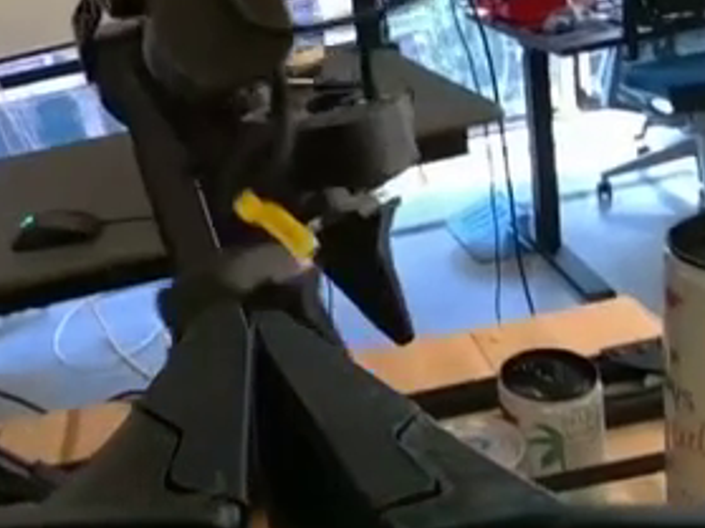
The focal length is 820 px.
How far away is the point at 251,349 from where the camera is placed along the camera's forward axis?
9.1cm

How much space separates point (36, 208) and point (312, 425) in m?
1.22

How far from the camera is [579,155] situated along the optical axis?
135.06 inches

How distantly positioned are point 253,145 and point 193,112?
34 mm

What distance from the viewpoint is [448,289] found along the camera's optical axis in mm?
2735

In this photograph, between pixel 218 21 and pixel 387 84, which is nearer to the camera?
pixel 218 21

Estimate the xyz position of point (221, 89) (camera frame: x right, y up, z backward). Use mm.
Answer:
(-56, 75, -345)

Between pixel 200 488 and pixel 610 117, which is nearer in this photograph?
pixel 200 488

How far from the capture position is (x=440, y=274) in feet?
9.34

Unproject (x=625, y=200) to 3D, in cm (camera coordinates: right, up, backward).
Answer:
(94.5, 23.5, -314.8)

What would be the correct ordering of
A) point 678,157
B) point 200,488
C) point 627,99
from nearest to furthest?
point 200,488 < point 627,99 < point 678,157

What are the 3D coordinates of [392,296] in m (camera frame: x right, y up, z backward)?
(0.020, -0.017, -0.464)

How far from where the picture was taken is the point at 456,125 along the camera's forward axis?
41.63 inches

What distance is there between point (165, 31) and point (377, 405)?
0.952 feet

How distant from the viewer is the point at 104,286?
1.02 meters

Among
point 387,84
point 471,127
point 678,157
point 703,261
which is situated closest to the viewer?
point 703,261

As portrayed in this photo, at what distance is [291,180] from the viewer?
0.41 m

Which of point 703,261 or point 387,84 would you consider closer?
point 703,261

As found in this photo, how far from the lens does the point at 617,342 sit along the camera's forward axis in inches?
32.22

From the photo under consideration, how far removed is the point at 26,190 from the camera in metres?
1.28

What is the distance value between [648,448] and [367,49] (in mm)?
895

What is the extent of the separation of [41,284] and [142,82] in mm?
678

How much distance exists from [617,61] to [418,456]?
2.99 m
